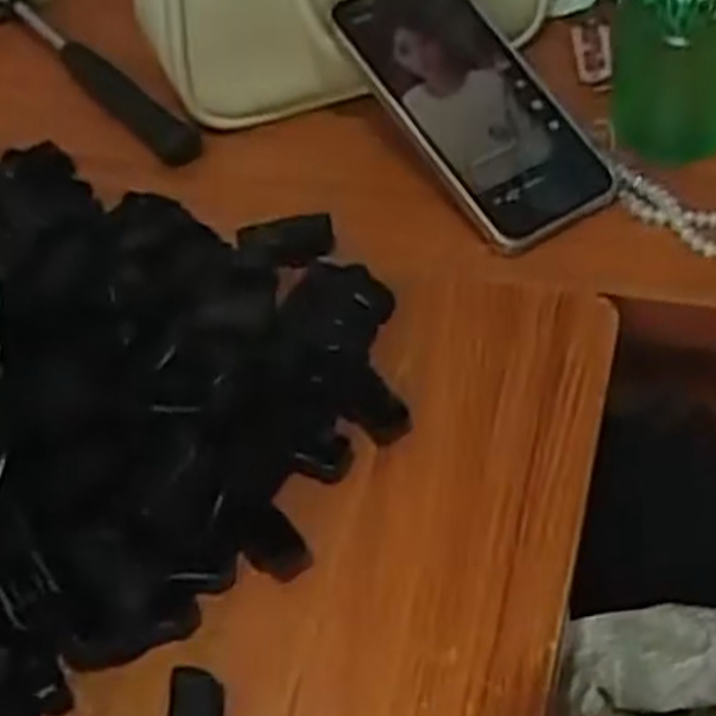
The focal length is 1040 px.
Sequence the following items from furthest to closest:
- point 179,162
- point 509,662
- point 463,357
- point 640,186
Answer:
point 179,162
point 640,186
point 463,357
point 509,662

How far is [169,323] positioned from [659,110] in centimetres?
27.5

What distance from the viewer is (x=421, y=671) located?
1.223 feet

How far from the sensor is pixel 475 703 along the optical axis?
36.2 cm

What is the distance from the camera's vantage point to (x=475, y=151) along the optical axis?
53.0 centimetres

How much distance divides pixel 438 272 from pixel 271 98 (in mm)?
183

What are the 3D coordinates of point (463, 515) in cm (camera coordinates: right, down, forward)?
(4.3, 6.4, 41.9)

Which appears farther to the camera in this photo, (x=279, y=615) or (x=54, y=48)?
(x=54, y=48)

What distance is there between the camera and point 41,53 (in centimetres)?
68.1

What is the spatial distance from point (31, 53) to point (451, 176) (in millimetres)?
307

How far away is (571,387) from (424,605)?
127 mm

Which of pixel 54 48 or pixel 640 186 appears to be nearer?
pixel 640 186

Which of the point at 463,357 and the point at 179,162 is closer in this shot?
the point at 463,357

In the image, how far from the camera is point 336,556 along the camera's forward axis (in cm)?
41.0

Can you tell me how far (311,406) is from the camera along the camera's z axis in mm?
444

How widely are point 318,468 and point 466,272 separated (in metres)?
0.139

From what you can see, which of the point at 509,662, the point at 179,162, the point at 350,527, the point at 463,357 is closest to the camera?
the point at 509,662

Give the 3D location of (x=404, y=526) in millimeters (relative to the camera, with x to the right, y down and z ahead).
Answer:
(19, 68, 415)

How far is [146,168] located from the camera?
611mm

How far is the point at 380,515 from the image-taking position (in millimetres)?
420

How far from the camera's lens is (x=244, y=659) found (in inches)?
15.10

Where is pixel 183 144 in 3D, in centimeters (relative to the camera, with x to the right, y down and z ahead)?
(-9.7, -11.9, 60.6)

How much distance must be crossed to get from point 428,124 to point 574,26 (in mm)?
180
